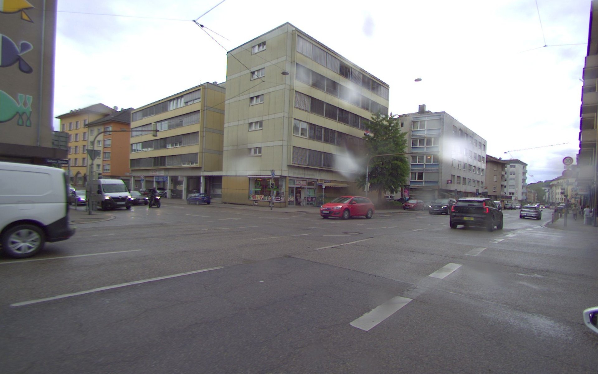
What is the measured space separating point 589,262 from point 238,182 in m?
34.7

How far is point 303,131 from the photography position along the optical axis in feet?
119

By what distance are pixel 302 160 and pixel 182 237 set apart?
27.4 meters

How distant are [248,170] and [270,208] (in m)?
8.88

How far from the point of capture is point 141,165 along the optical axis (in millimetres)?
57201

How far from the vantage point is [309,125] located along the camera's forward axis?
37.8 m

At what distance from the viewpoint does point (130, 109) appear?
201ft

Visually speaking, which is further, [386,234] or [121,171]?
[121,171]

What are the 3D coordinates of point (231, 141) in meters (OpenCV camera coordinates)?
(-8.97, -5.94, 39.40)

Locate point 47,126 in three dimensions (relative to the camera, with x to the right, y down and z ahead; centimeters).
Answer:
(-1473, -351, 1777)

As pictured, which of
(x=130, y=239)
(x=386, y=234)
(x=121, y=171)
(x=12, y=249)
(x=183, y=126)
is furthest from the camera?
(x=121, y=171)

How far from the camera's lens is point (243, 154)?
37.7 metres

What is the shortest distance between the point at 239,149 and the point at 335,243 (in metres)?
31.5

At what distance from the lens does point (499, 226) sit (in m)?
15.9

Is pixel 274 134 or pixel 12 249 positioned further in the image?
pixel 274 134

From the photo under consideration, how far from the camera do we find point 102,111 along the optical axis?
77.7 meters

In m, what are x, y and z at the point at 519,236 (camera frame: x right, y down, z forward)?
(8.15, 1.67, 11.42)

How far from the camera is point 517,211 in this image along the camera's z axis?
112 ft

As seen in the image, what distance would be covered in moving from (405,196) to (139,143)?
160 ft

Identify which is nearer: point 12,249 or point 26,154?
point 12,249

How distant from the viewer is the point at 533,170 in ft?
74.6

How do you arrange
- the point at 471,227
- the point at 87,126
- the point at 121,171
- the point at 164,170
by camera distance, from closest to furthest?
the point at 471,227
the point at 164,170
the point at 121,171
the point at 87,126

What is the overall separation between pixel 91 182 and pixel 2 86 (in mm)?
15676
